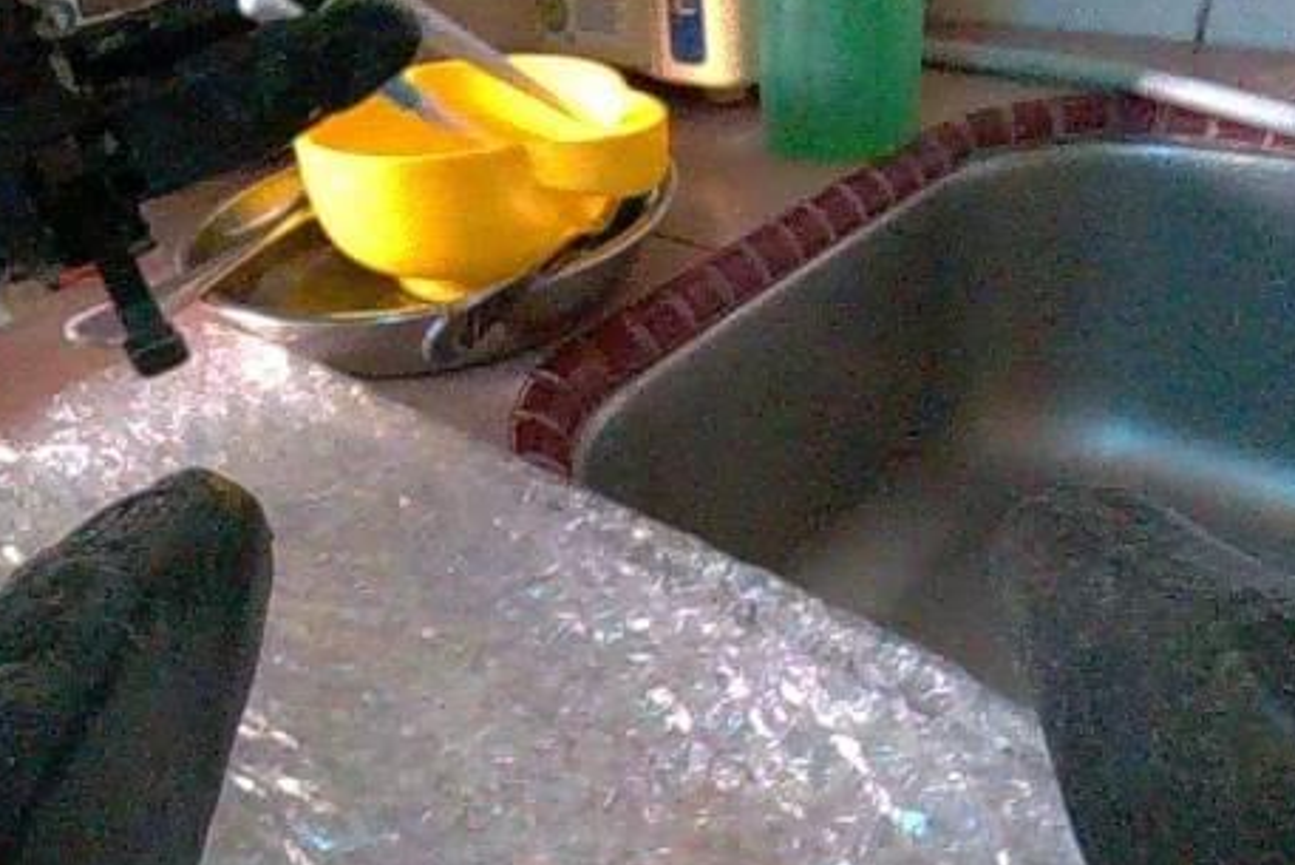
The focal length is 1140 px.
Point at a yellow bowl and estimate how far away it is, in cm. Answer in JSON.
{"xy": [434, 208], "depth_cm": 32.6}
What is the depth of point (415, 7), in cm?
26.6
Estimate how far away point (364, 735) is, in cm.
19.8
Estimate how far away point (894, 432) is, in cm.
46.0
